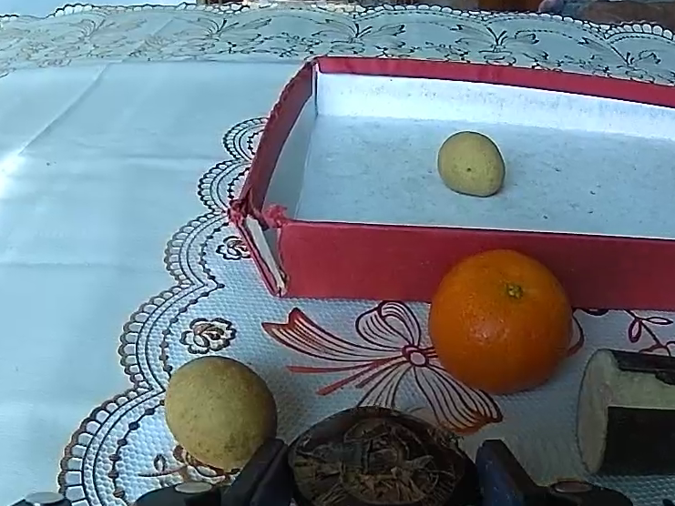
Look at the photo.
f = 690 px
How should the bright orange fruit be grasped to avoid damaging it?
Gently, with even pressure around its sides
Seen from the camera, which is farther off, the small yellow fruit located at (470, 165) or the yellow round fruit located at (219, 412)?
The small yellow fruit, it's more distant.
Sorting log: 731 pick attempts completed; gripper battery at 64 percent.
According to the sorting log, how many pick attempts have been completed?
731 pick attempts
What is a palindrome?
A palindrome is a word or phrase that reads the same forwards and backwards.
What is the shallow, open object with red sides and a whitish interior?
A cardboard box or tray
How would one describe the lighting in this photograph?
The scene is lit by fairly bright, cool-toned light that resembles daylight.
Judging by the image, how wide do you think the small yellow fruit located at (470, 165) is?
It measures about 1.2 inches.
